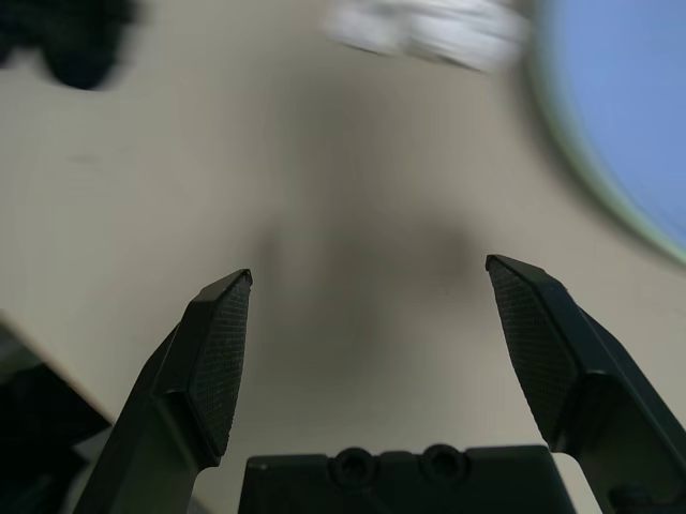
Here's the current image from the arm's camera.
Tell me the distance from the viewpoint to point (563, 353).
Its depth is about 8.0 centimetres.
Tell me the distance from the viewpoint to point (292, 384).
Its depth is about 18.7 centimetres.
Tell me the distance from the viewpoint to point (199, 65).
Its depth is about 21.7 centimetres.
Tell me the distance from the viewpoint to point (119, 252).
Its depth is about 21.7 centimetres.
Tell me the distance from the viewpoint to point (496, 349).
Its depth is about 16.8 centimetres.
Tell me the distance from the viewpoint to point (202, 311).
Its depth is about 9.9 centimetres.
